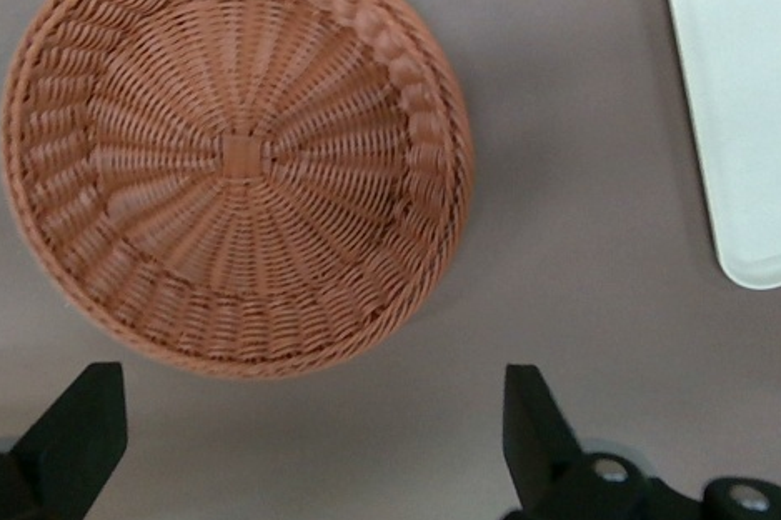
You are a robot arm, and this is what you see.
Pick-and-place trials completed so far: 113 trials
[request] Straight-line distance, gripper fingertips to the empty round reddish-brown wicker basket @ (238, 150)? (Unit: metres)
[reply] 0.285 m.
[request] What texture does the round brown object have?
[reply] It has a woven texture with strands radiating from the centre.
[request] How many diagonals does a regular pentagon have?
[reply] A regular pentagon has five diagonals.
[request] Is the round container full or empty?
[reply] The round container is empty.
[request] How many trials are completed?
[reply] 113 trials have been completed so far.
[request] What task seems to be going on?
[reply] A gripper seems to be positioned over a table for moving things to or from the containers there.
